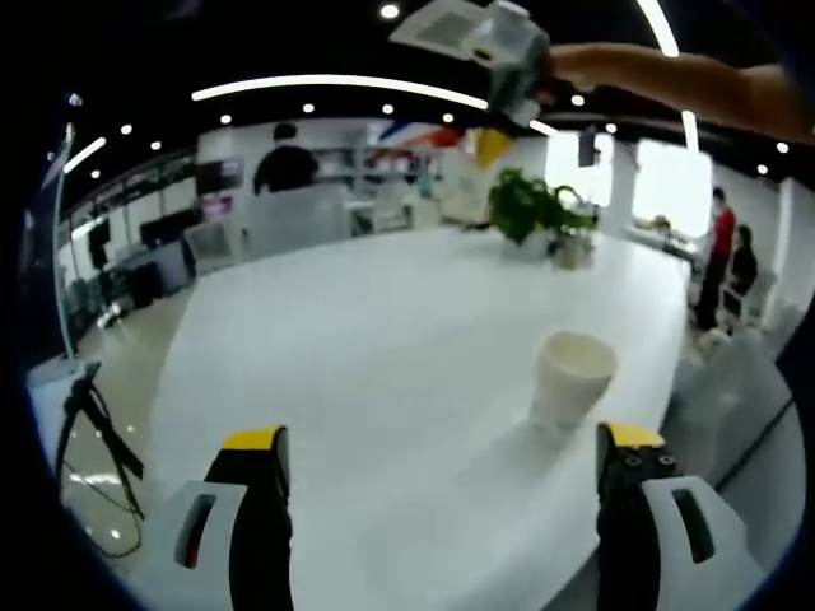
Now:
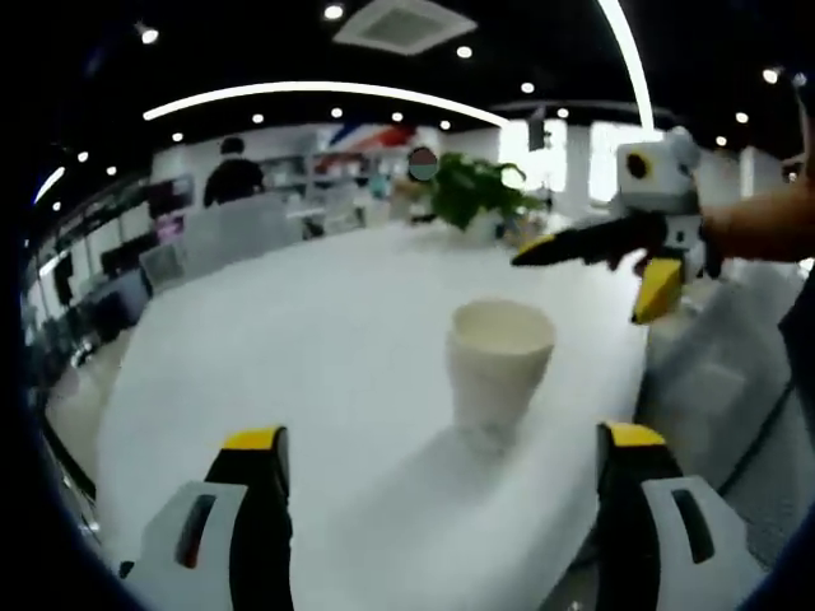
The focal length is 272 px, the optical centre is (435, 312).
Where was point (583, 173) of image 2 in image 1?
[628, 190]
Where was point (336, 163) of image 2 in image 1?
[386, 158]
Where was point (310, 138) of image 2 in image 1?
[360, 131]
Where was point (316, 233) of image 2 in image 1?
[365, 228]
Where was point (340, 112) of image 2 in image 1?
[391, 109]
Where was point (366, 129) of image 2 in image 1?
[416, 127]
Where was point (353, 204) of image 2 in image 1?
[402, 201]
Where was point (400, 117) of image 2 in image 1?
[451, 119]
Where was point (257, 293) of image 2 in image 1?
[320, 285]
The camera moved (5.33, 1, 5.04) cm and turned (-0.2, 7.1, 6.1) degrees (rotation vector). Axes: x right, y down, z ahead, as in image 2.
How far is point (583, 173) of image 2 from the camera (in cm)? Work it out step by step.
Match in image 1: (628, 190)
Lens distortion: too large to triangulate
Depth ≈ 431.8 cm
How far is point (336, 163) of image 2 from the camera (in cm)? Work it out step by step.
Match in image 1: (386, 158)
Lens distortion: too large to triangulate
Depth ≈ 464.9 cm
